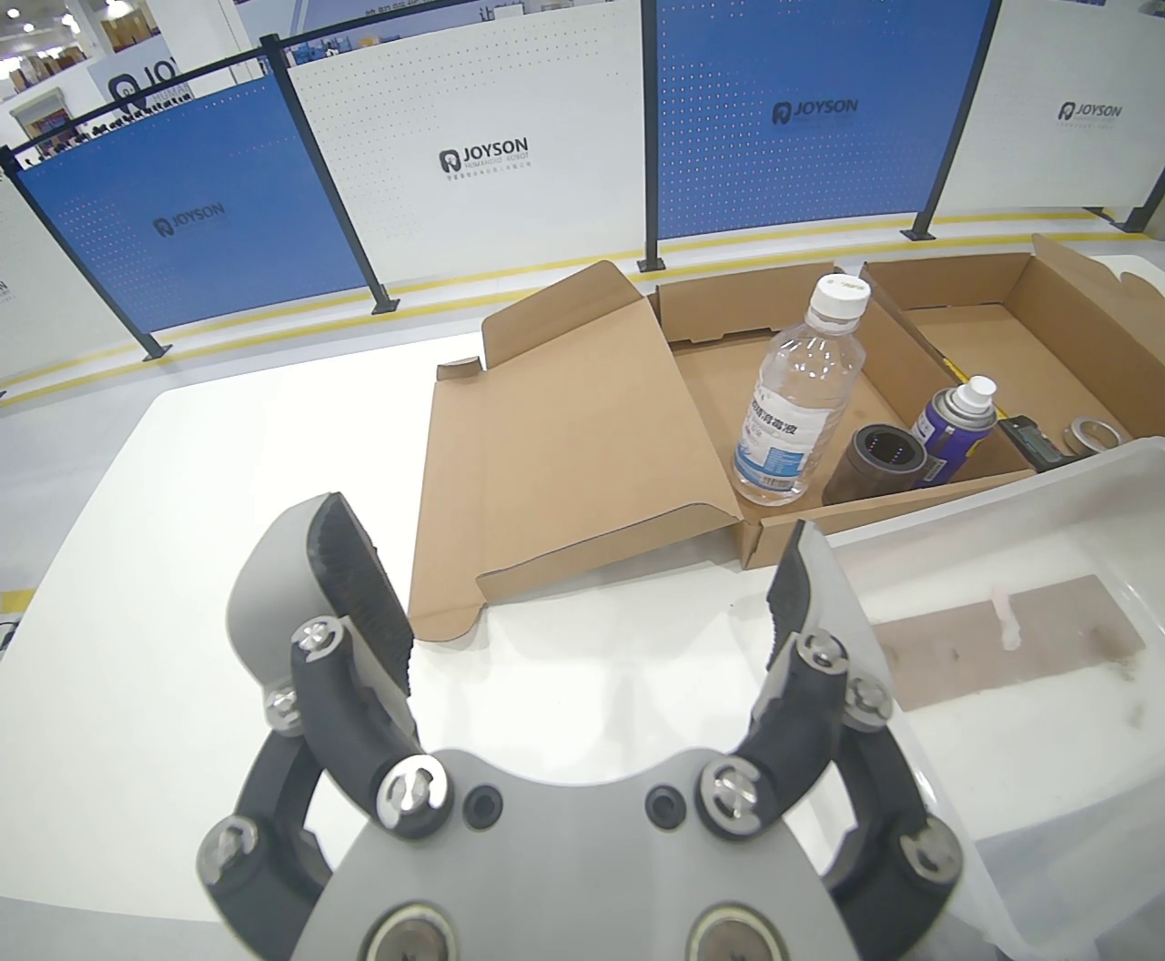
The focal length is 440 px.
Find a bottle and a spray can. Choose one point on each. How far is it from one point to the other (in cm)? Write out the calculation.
Bottle: at (811, 369), depth ≈ 27.4 cm
Spray can: at (960, 415), depth ≈ 28.8 cm
Difference in the image plane ≈ 11.8 cm
Depth difference = 28.8 - 27.4 = 1.4 cm
Straight-line distance = √(difference in the image plane² + depth difference²) = √(11.8² + 1.4²) = 11.9 cm
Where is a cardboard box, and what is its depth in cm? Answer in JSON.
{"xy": [592, 439], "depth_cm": 39.1}
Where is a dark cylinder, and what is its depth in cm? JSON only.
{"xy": [884, 459], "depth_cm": 32.9}
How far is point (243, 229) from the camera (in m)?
2.041
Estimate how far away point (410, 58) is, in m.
1.620
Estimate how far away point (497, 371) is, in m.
0.518
